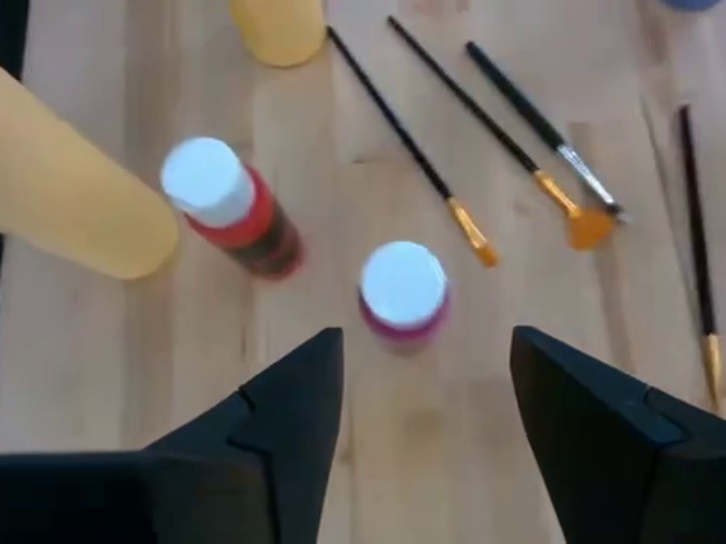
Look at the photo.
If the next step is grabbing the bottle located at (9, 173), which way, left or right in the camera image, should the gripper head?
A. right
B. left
B. left

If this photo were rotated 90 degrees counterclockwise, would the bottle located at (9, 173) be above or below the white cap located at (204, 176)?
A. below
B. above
A. below

